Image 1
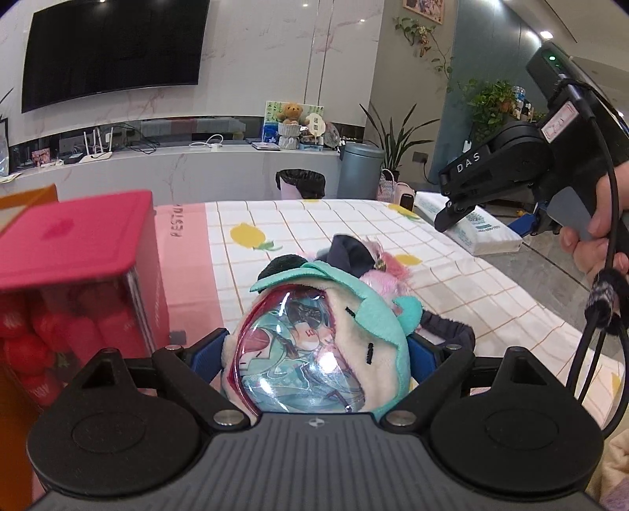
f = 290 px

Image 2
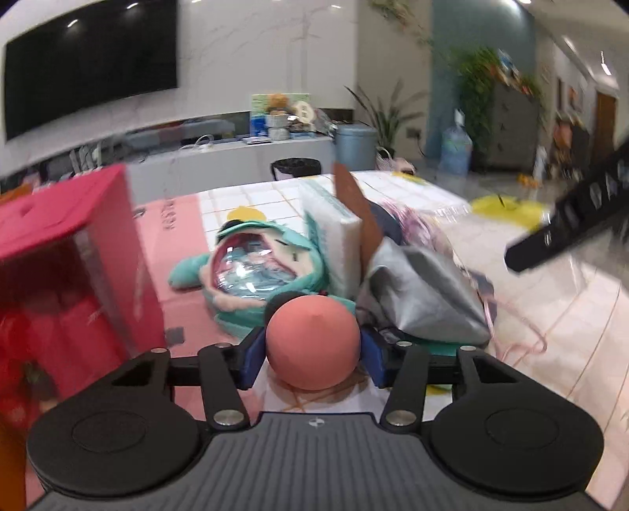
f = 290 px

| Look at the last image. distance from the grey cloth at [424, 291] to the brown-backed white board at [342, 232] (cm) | 6.2 |
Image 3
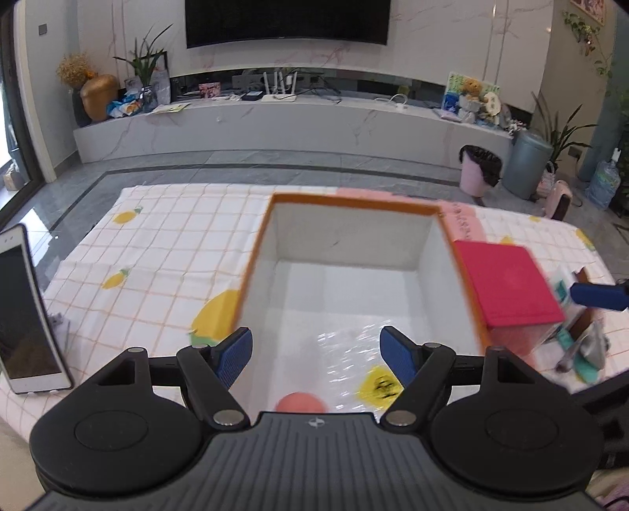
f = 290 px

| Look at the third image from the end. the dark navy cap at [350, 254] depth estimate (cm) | 28.3 |
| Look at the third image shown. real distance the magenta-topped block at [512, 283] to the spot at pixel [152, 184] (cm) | 164.0 |
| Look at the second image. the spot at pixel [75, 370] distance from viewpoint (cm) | 8.7 |
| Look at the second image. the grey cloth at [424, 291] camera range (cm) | 13.6 |
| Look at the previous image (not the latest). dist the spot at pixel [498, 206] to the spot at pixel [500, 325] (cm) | 10.3 |
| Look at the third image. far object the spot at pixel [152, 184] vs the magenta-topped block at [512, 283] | spot at pixel [152, 184] |
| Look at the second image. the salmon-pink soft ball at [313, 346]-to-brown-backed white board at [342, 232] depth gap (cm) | 5.5 |
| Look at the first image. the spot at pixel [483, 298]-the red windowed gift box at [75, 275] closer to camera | red windowed gift box at [75, 275] |
